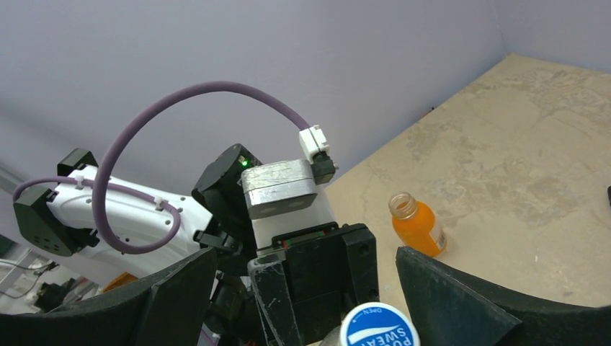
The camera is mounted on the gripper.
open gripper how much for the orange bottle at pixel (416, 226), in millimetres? Close to 62 millimetres.
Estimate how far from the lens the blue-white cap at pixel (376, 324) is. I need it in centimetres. Depth: 12 centimetres.
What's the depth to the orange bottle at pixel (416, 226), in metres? Somewhere near 0.46 metres.
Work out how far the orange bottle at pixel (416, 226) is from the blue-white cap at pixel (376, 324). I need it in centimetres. I'd say 36 centimetres.
